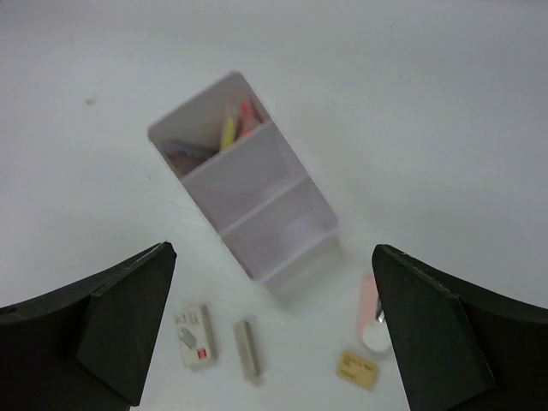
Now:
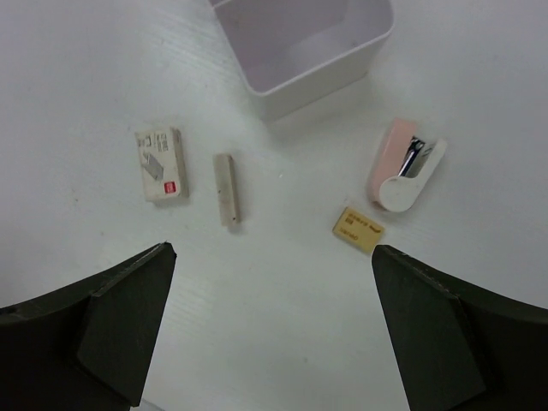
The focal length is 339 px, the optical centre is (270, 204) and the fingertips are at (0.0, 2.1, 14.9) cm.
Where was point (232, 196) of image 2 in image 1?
[249, 354]
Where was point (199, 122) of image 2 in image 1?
[220, 297]
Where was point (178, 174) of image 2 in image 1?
[207, 342]
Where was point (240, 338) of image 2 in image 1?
out of view
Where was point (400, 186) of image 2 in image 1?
[378, 329]
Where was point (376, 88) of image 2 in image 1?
[347, 251]
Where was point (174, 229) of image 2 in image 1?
[208, 388]
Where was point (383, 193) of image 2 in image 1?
[366, 336]
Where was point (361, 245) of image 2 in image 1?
[361, 383]
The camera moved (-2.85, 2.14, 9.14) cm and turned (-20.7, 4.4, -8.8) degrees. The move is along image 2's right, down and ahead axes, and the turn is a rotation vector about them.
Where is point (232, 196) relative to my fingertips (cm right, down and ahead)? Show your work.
In image 1: (249, 354)
Lens distortion: small, but the point shifts too little to triangulate reliably
Estimated depth ≈ 24.8 cm
Right of the camera = (x - centre x) · depth / focal length = (232 - 270) · 24.8 / 339 = -2.8 cm
Down from the camera = (y - centre y) · depth / focal length = (196 - 204) · 24.8 / 339 = -0.6 cm
Offset = (right, down, depth) - fingertips = (-2.8, -0.6, 24.8) - (0.0, 2.1, 14.9) = (-2.8, -2.7, 9.9) cm
If I closed now, would that point be between the fingertips? no
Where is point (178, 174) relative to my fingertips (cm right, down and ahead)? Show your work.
In image 1: (207, 342)
Lens distortion: small
With the camera's turn undone = (207, 342) rotated by (20.7, -4.4, 8.8) degrees = (175, 202)
Disparity in y = 202 - 174 = 28 px
Pixels from centre = 202 - 204 = -2 px
Depth = (focal length · move down - pixels from centre · move ahead) / disparity = (339 · 2.14 - (-2) · 9.14) / 28 = (725.46 - (-18.28)) / 28 = 743.74 / 28 = 26.6 cm
Right of the camera = (x - centre x) · depth / focal length = (178 - 270) · 26.6 / 339 = -7.2 cm
Down from the camera = (y - centre y) · depth / focal length = (174 - 204) · 26.6 / 339 = -2.4 cm
Offset = (right, down, depth) - fingertips = (-7.2, -2.4, 26.6) - (0.0, 2.1, 14.9) = (-7.2, -4.5, 11.7) cm
If I closed now, would that point be between the fingertips? no
